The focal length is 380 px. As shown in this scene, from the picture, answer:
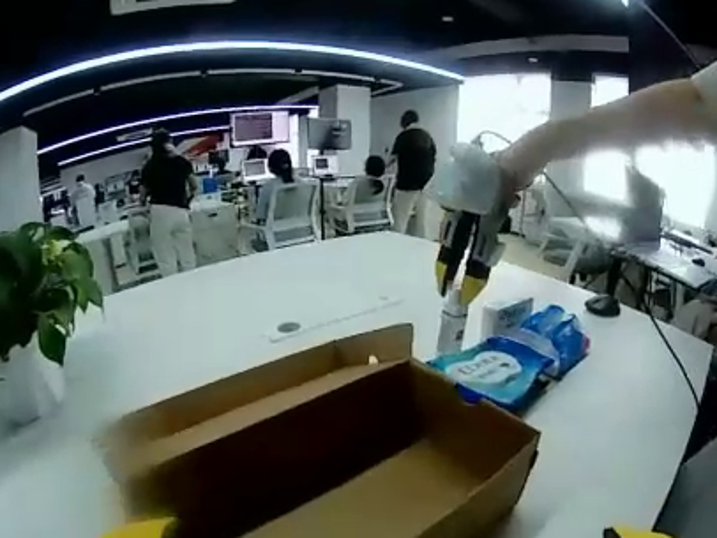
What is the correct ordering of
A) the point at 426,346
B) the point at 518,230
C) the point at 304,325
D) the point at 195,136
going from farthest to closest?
the point at 195,136 → the point at 518,230 → the point at 304,325 → the point at 426,346

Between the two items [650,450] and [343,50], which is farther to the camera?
[343,50]

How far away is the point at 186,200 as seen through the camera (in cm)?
256.2

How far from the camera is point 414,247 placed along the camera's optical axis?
1.159 metres

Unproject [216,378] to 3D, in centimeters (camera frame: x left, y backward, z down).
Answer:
(20.7, -49.0, 14.7)

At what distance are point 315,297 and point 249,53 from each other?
14.929 ft

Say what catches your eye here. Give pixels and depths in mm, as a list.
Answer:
- brown cardboard shoe box [341, 489]: 294 mm
- blue soft wipes pack [502, 366]: 426 mm

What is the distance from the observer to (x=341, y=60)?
15.423 ft

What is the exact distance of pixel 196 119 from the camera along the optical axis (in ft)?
18.903

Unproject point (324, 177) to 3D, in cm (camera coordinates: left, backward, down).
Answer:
(35.1, -366.9, -93.1)

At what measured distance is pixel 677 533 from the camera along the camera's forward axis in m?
0.193

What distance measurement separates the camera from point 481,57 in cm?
447.5

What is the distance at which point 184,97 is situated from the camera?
5224 mm

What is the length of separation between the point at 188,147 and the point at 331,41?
336.4 cm

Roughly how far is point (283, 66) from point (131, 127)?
284.3 centimetres

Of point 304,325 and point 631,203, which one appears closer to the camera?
point 304,325

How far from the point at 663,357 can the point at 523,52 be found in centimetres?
483.3

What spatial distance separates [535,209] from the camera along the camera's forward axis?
4.255 meters
